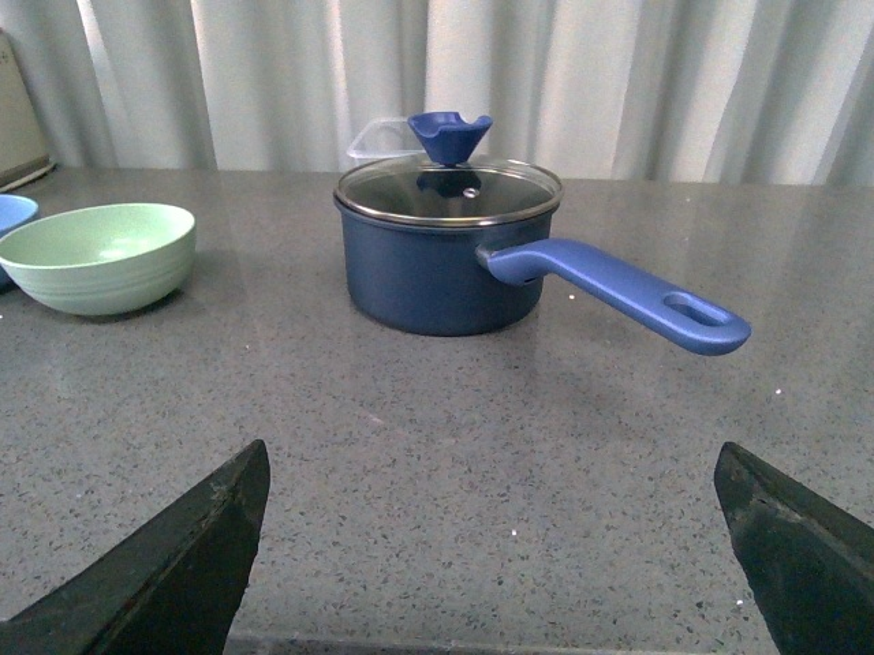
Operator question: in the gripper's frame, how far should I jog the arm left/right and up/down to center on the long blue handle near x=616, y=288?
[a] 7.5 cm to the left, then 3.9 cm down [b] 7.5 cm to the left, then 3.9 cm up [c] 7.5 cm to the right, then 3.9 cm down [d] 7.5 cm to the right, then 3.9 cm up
c
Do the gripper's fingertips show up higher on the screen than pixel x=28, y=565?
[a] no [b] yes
b
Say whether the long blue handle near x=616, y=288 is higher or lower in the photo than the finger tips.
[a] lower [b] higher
b
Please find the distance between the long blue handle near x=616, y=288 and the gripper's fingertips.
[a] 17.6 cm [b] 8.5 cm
a
